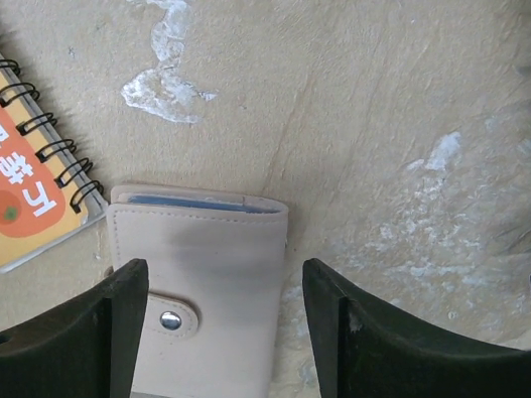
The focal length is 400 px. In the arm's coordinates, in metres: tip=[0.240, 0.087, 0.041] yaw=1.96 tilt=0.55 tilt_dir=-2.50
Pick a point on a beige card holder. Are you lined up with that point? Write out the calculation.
Beige card holder: pixel (212, 245)
Going straight down, the gripper lands at: (231, 249)
Gap right in the image ≈ -0.009 m
Gap up in the image ≈ 0.002 m
Image right, in the arm's axes = (cos(yaw), sin(yaw)) = (cos(1.96), sin(1.96)) = (-0.379, 0.925)
Image up, in the arm's axes = (-sin(yaw), cos(yaw)) = (-0.925, -0.379)
Move = gap right × image right + gap up × image up = -0.009 × (-0.379, 0.925) + 0.002 × (-0.925, -0.379) = (0.002, -0.009) m
Target = tip + move = (0.240, 0.087) + (0.002, -0.009) = (0.242, 0.078) m
Distance to move = √(0.002² + (-0.009)²) = 0.009 m
Lined up (within 0.02 m)? 0.009 < 0.02, so yes
